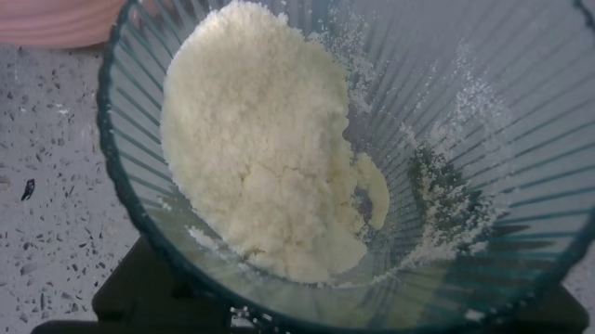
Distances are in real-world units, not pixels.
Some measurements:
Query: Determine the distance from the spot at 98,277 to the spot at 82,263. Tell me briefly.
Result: roughly 1.1 centimeters
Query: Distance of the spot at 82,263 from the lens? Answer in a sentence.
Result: The depth is 14.9 centimeters.
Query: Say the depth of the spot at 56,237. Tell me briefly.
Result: About 15.0 centimeters from the camera.
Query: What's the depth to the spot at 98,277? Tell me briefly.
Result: About 14.9 centimeters.
